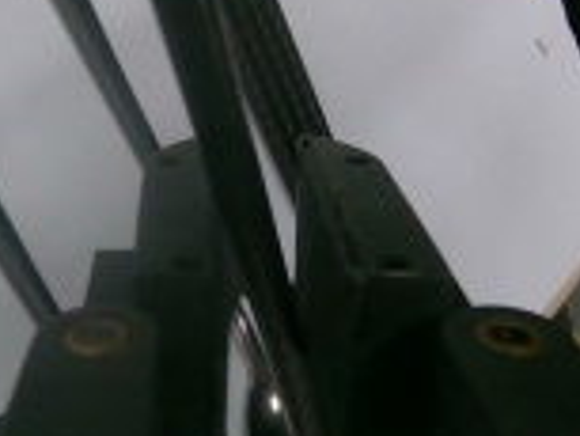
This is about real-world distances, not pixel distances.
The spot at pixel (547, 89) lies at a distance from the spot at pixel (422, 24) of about 0.074 metres.
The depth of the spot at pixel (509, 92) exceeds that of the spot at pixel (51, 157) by 0.126 metres.
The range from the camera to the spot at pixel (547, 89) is 0.329 metres.
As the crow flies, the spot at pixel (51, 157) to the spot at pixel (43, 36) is 0.029 metres.
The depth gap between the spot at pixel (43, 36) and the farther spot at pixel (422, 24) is 0.096 metres.
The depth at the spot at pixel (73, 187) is 0.189 metres.
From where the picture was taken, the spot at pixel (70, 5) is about 0.190 metres away.
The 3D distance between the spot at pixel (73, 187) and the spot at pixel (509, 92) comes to 0.183 metres.
